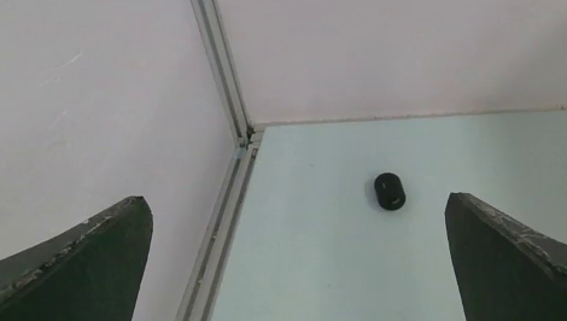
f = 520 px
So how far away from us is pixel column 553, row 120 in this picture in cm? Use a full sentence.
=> The scene depth at pixel column 553, row 120 is 80.5 cm.
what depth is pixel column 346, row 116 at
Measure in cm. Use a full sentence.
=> In this image, the depth of pixel column 346, row 116 is roughly 91.7 cm.
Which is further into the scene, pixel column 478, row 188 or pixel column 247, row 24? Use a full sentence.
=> Checking pixel column 478, row 188 against pixel column 247, row 24, the farther from the camera turns out to be pixel column 247, row 24.
